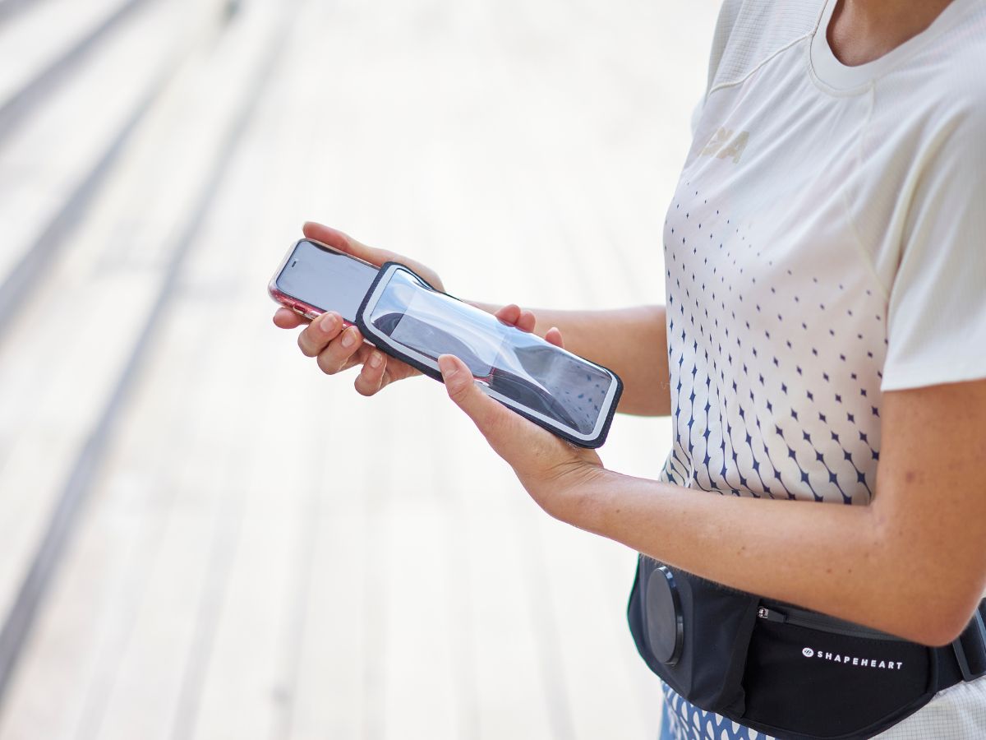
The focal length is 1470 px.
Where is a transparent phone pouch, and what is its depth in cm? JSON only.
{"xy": [490, 355], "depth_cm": 89.4}
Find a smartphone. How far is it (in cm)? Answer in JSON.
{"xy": [321, 281], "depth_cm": 93.8}
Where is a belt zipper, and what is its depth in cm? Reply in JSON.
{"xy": [822, 623], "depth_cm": 78.0}
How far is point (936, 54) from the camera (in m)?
0.70
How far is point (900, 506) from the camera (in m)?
0.69
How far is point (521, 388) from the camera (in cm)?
88.1
